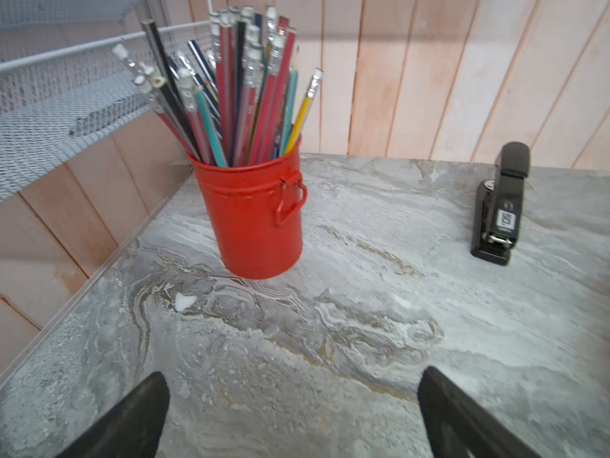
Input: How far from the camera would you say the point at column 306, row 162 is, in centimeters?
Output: 42.3
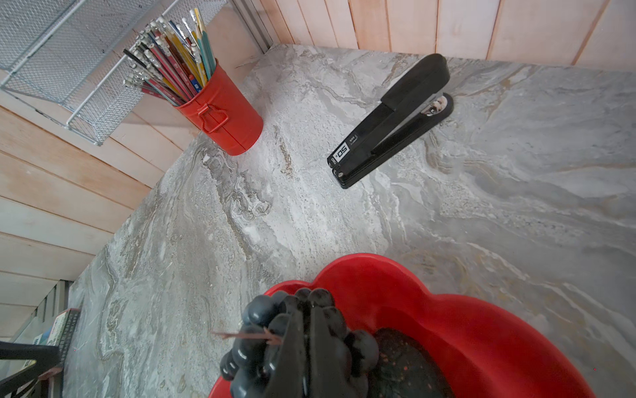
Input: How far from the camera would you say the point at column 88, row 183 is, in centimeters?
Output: 48.5
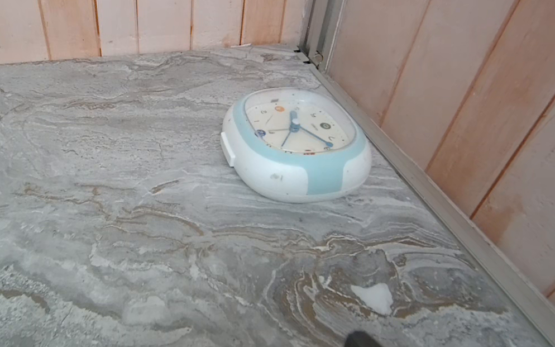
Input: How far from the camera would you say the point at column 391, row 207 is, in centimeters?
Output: 29.9
